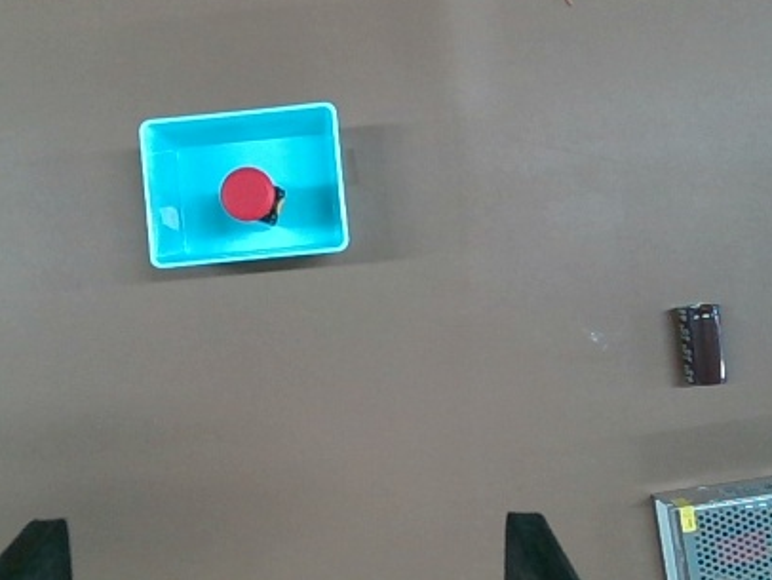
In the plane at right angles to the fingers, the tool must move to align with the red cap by 5.6 cm to the left and 7.3 cm up.
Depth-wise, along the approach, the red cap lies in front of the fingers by 36.6 cm.
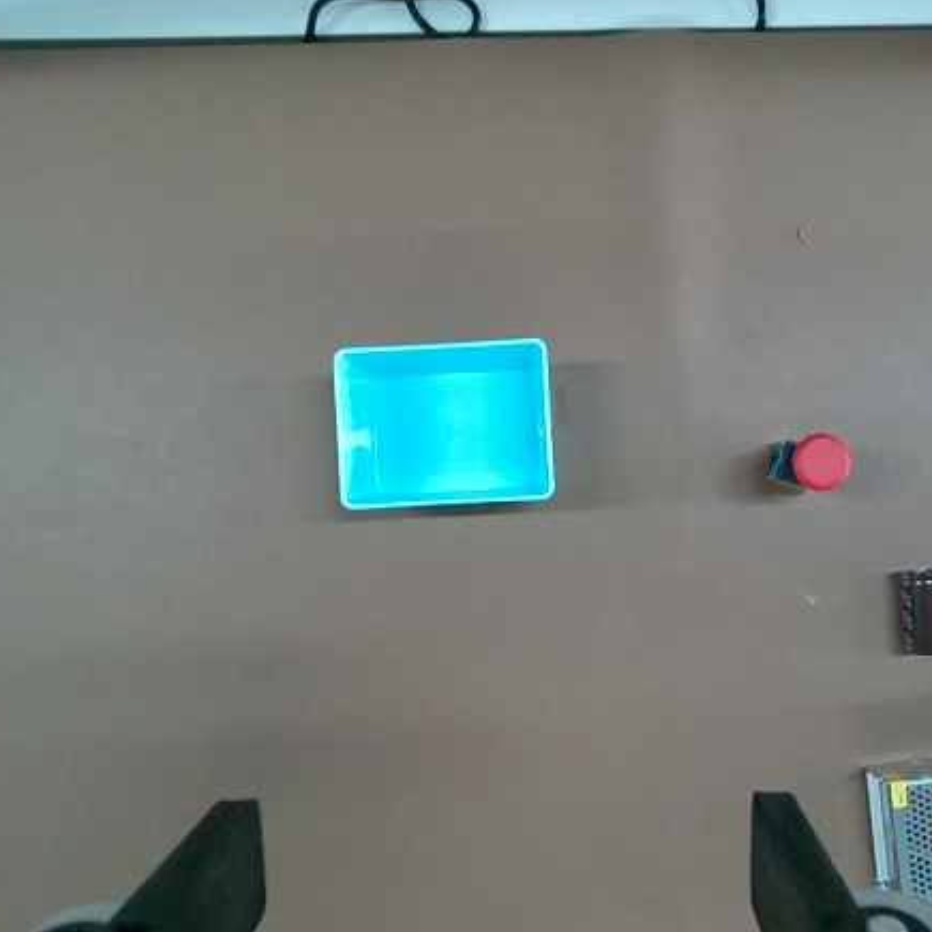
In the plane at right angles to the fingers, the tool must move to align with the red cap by 18.1 cm to the right and 5.5 cm up.
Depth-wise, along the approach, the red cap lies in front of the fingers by 39.4 cm.
